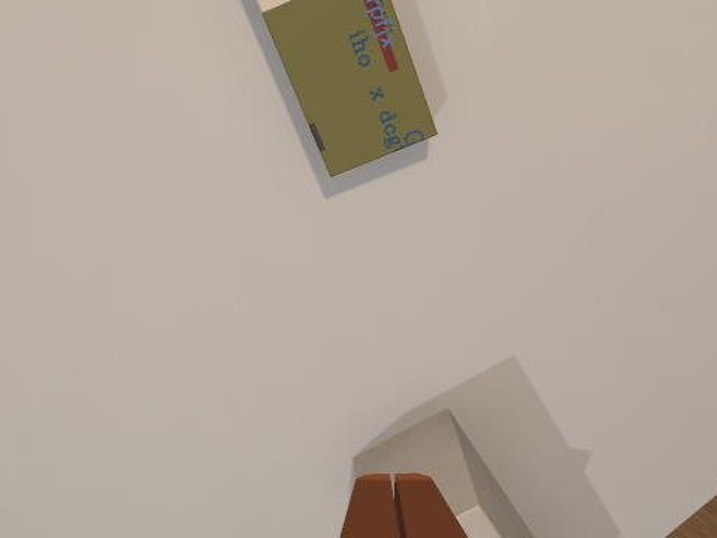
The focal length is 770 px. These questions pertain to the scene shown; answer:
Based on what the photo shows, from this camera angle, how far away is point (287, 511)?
1.653 ft

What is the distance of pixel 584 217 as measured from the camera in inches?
17.10

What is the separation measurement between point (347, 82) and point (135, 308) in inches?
7.04

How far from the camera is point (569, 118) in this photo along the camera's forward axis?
0.410 m

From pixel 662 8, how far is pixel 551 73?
61 millimetres

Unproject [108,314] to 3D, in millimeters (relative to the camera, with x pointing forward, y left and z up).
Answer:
(436, 144, -26)

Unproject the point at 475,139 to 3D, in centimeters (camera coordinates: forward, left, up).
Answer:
(41.1, -6.2, 6.9)

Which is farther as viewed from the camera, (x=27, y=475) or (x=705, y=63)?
(x=27, y=475)

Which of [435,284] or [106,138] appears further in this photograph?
[435,284]

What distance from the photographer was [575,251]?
17.42 inches

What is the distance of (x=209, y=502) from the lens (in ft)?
1.628

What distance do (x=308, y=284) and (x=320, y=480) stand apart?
0.459ft

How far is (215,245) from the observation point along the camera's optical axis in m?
0.424

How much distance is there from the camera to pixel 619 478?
1.683 ft

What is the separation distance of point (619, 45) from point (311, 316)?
8.64 inches

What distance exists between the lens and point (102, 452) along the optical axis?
1.554ft

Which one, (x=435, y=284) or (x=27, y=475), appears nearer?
(x=435, y=284)

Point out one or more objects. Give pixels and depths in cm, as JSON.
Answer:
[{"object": "box", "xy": [350, 76], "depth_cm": 36.9}]
